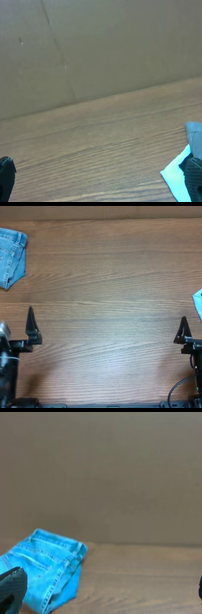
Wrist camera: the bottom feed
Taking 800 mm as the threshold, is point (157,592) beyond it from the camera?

no

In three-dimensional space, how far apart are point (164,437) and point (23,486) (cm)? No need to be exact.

It's about 47 cm.

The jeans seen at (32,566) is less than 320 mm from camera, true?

no

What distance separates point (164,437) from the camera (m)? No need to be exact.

0.51 m or so.

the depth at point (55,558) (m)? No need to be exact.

Roughly 0.52 m.

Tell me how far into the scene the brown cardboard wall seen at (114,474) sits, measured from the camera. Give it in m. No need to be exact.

0.57 m, roughly.

